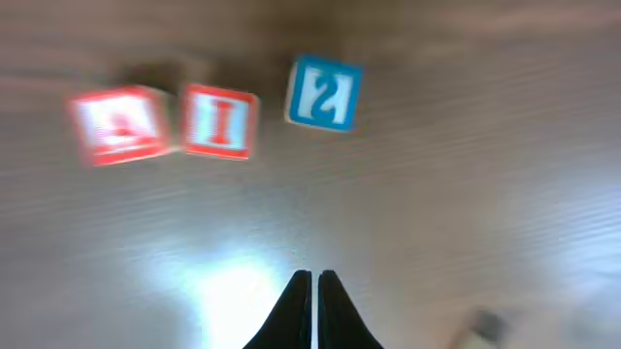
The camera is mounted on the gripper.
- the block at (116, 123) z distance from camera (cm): 13.1
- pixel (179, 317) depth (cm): 18.2
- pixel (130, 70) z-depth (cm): 15.5
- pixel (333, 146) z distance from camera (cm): 17.8
